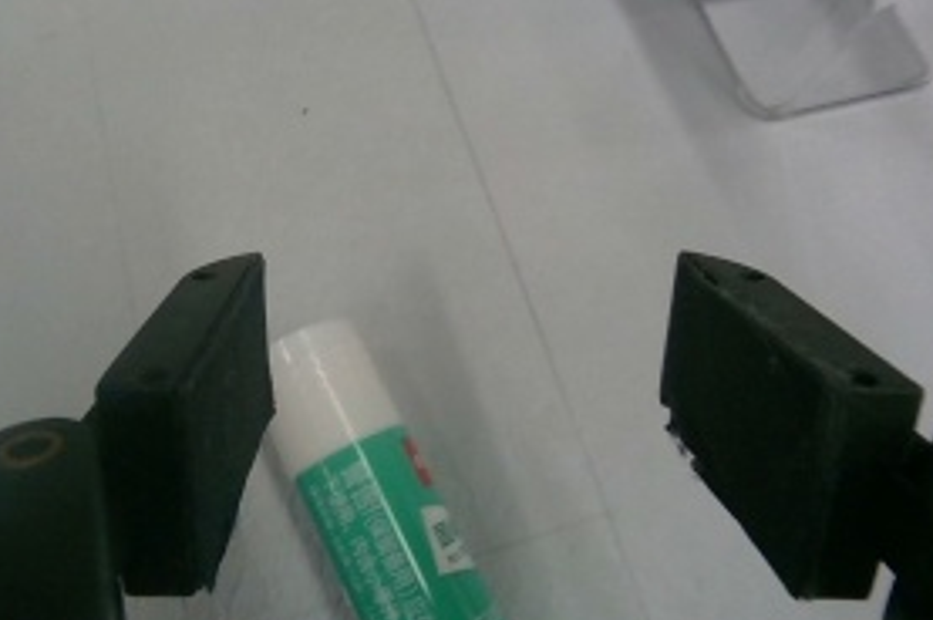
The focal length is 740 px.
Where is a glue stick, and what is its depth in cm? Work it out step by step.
Location: (405, 571)
Edges: (324, 541), (432, 487)
Span in pixels = √((432 - 324)² + (541 - 487)²) = 121 px
True span ≈ 2.3 cm
Depth = focal length · true span / span in pixels = 740 · 2.3 / 121 = 14.1 cm
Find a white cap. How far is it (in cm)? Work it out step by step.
Location: (331, 395)
Edges: (289, 334), (345, 446)
Span in pixels = √((345 - 289)² + (446 - 334)²) = 125 px
True span ≈ 2.5 cm
Depth = focal length · true span / span in pixels = 740 · 2.5 / 125 = 14.8 cm
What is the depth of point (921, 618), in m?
0.062
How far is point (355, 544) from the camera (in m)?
0.136
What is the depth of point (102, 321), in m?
0.174
